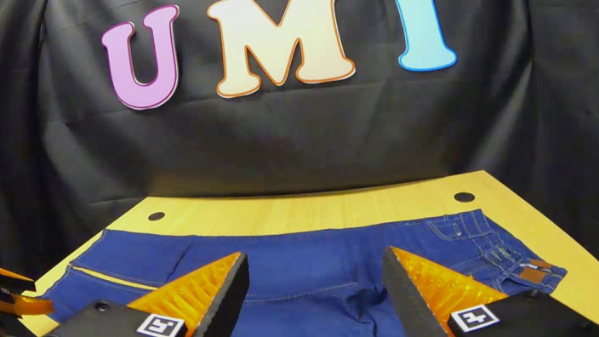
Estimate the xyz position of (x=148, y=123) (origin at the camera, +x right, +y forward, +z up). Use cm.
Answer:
(-49.4, 78.8, 14.9)

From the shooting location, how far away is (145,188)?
2.892 feet

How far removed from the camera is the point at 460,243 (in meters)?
0.457

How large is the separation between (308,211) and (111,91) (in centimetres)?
79.0

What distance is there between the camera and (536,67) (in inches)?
25.53

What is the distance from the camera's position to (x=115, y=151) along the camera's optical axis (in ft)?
2.721

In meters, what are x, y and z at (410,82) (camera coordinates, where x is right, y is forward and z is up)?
(0.314, 0.694, 0.267)

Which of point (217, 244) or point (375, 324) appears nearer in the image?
point (375, 324)

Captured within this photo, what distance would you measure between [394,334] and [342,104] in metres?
0.638

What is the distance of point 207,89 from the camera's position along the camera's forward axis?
0.744 meters

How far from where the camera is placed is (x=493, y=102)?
71.2 cm

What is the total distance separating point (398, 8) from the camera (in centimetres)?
62.9

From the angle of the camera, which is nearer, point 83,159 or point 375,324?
point 375,324

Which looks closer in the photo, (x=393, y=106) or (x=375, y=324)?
(x=375, y=324)

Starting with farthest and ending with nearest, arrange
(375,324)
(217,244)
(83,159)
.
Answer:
1. (83,159)
2. (217,244)
3. (375,324)

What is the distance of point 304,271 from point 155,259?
327 mm

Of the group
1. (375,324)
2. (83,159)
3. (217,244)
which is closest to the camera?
(375,324)

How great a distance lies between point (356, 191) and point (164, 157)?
2.035 ft

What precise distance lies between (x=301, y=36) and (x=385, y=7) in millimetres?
269

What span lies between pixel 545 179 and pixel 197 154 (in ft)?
4.080

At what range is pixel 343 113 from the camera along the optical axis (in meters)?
0.743

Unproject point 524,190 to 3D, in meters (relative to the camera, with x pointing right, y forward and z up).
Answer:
(0.882, 0.816, -0.134)

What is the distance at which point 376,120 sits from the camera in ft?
2.433
